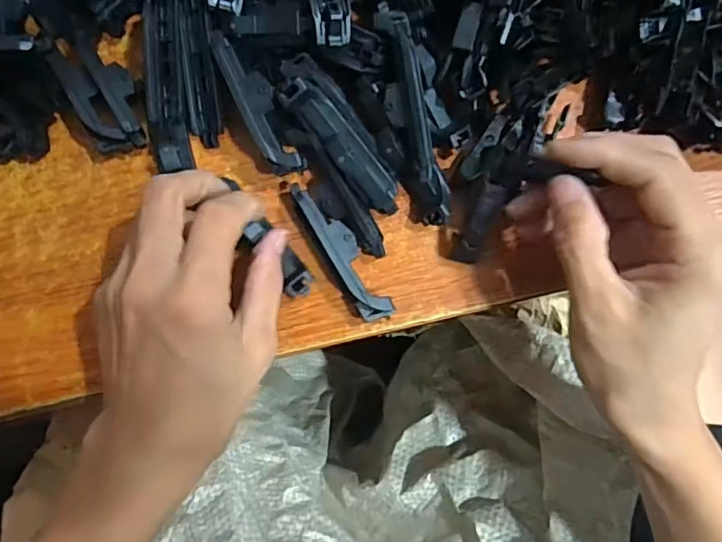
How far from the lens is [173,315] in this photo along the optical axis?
0.675 feet

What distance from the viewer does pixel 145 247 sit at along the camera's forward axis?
213 millimetres

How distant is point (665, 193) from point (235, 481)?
11.18 inches

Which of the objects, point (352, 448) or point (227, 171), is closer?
point (227, 171)

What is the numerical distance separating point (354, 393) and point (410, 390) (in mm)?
96

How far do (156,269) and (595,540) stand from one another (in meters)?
0.30

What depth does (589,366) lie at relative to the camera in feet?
0.74

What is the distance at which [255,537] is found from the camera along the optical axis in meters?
0.32

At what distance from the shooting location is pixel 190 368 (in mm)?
212

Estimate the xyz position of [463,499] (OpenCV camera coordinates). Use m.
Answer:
(0.068, 0.152, 0.382)

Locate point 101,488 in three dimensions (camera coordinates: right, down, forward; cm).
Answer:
(-10.4, 8.7, 22.4)

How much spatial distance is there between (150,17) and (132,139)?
2.30 inches

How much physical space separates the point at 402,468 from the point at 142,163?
0.28 metres

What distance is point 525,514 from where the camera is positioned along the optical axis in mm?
362

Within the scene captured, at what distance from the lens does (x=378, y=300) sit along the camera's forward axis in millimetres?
259

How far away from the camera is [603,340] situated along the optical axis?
0.713 feet

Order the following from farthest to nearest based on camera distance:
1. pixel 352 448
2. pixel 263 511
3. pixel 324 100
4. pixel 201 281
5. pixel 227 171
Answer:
1. pixel 352 448
2. pixel 263 511
3. pixel 227 171
4. pixel 324 100
5. pixel 201 281

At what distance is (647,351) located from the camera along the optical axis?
21.0 centimetres

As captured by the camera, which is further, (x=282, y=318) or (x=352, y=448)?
(x=352, y=448)

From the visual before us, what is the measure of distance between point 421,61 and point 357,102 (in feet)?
0.11

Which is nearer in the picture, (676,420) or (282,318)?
(676,420)

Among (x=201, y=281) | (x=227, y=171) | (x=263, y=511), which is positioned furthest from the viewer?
(x=263, y=511)

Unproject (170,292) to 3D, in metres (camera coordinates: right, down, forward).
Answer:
(-0.070, 0.008, 0.207)
